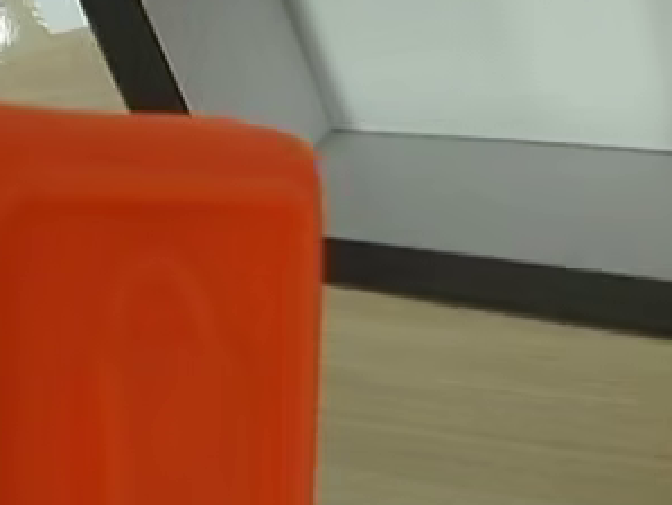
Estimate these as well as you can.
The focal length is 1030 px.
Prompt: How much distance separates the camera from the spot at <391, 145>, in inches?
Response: 10.8 inches.

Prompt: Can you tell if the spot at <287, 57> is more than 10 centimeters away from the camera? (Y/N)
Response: Y.

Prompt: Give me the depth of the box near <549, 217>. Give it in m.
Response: 0.226 meters.

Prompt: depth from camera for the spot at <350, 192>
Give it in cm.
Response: 26.1 centimeters.

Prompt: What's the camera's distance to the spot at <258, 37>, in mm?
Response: 259 millimeters.

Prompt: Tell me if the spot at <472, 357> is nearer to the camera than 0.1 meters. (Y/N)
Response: N.

